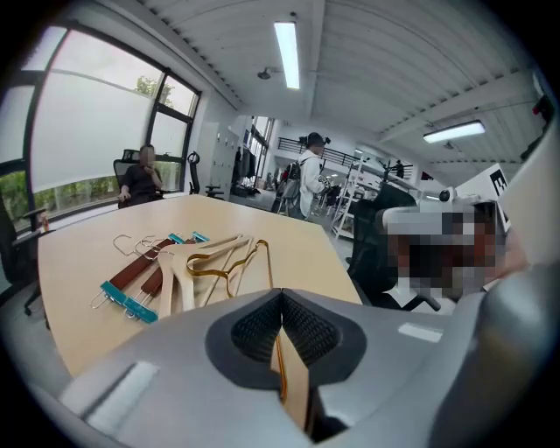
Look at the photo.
camera distance difference the spot at <248, 193> vs the spot at <306, 258>: 3.6 metres
nearest pick (the spot at <195, 142>, the spot at <266, 130>): the spot at <195, 142>
range to the spot at <296, 106>: 2.5 metres
sensor-to-spot at <186, 200> distance: 0.7 metres
